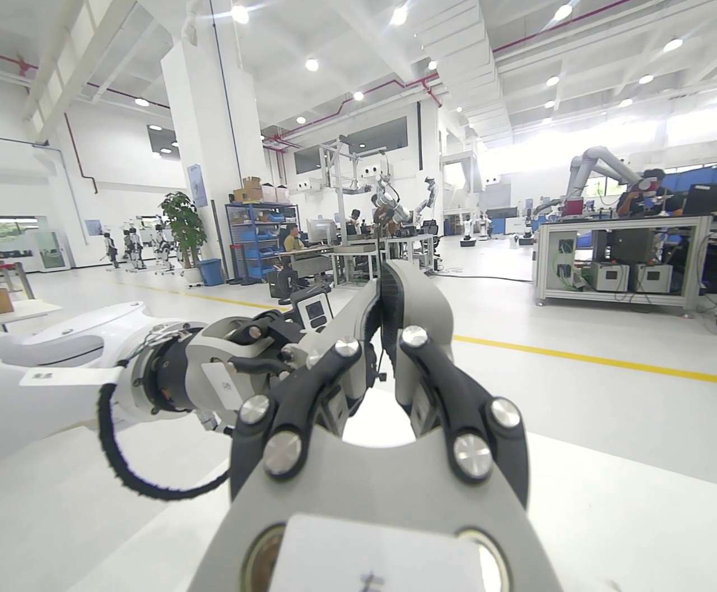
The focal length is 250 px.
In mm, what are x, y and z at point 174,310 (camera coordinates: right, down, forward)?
(-2884, 466, 3491)

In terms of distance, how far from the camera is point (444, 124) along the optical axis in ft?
21.730

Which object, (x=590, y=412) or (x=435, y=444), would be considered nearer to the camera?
(x=435, y=444)

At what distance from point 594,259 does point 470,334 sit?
188.1 cm

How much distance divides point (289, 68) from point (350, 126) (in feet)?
6.693

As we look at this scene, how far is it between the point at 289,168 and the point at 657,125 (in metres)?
8.901

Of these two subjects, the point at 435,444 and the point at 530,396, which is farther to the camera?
the point at 530,396

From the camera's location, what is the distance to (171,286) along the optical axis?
4782 mm

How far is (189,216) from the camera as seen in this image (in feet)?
15.228

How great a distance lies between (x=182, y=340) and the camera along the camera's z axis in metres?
0.183

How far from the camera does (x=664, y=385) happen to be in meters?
1.439

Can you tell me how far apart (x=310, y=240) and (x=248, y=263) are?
1.602 meters

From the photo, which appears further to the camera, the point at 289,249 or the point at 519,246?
the point at 519,246

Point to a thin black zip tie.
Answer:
(380, 253)

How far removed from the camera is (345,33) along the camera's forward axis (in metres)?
4.537

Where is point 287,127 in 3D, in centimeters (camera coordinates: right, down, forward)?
(-260.5, -417.8, 695.1)

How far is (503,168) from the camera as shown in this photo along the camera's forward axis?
6890mm

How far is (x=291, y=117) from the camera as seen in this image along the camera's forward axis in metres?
6.738
